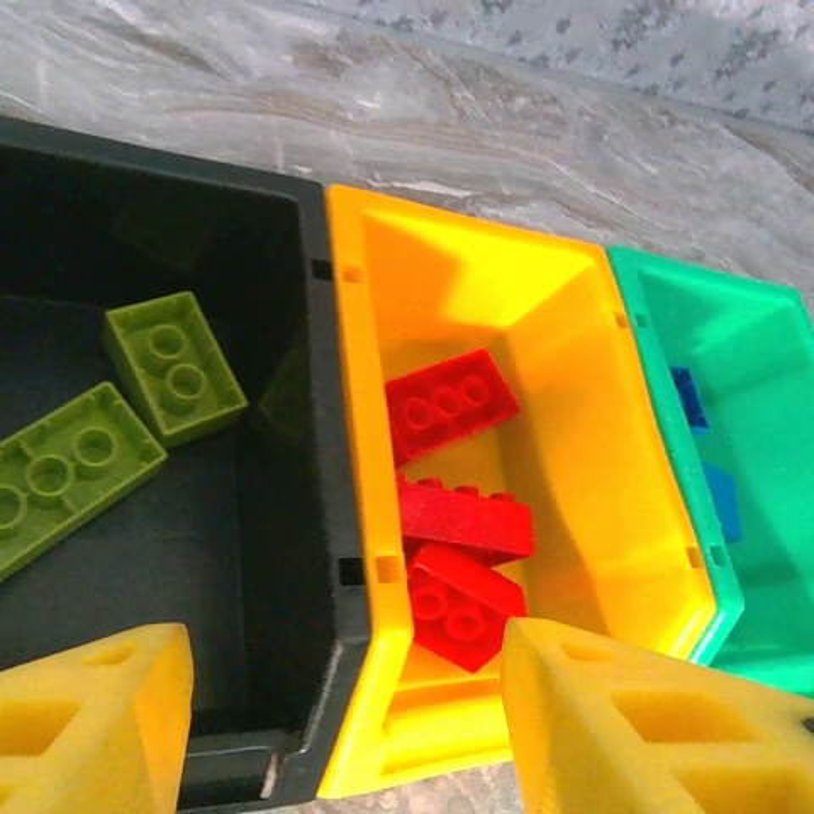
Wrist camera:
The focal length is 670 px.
Which way across the photo must the lime green brick at (7,504) be dragged so that it reaches the orange-yellow plastic bin at (436,284)? Answer right or left. right
Which way, left or right, should the orange-yellow plastic bin at (436,284) be dragged across the image to reach the black bin at (11,228)? left
To bring the black bin at (11,228) over to the lime green brick at (7,504), does the robot need to move it down or up in the image? down
Moving the lime green brick at (7,504) toward the orange-yellow plastic bin at (436,284): up or down, as seen in the picture? up
